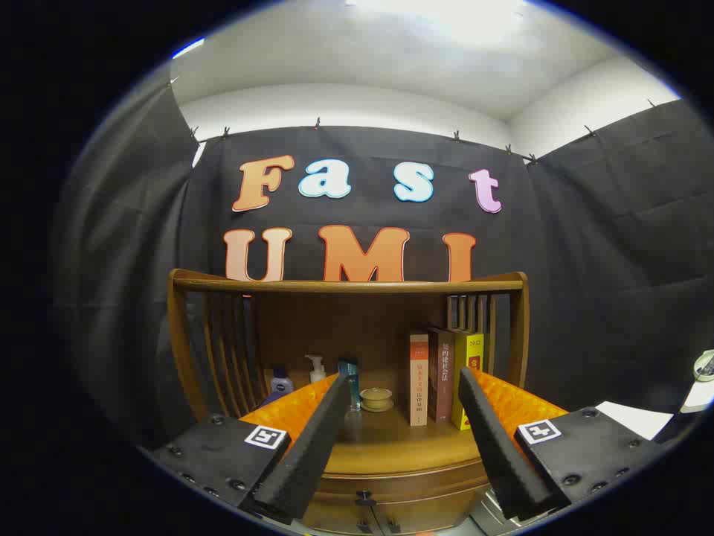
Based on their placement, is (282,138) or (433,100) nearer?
(282,138)

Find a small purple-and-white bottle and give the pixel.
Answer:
(281, 382)

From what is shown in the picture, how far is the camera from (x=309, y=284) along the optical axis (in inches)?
13.10

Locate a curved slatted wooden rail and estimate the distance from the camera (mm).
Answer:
(346, 284), 333 mm

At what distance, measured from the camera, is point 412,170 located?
1100 mm

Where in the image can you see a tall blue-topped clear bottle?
(349, 387)

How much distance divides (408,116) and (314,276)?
1.600 metres

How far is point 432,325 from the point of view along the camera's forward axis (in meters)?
0.630

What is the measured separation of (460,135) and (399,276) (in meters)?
1.320

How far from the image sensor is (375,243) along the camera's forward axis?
0.990m

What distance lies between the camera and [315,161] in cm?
108.4

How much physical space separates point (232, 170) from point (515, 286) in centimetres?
132.8

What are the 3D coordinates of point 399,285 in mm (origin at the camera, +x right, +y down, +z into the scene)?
(59, 28, 332)

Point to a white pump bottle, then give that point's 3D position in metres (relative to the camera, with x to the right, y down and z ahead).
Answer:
(316, 368), at (-0.122, 0.314, 0.615)

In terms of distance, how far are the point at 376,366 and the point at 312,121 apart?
1.566 m

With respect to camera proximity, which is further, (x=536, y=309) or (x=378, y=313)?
(x=536, y=309)

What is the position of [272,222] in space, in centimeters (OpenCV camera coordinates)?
(-37.2, -22.7, 100.1)

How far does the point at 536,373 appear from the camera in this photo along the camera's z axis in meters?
0.889

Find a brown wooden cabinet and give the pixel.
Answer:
[392,490]

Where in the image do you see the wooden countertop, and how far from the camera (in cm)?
(400, 443), 39.8 cm

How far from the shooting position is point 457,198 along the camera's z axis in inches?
42.48

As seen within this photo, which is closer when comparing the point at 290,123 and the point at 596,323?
the point at 596,323

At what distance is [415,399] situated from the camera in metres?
0.473
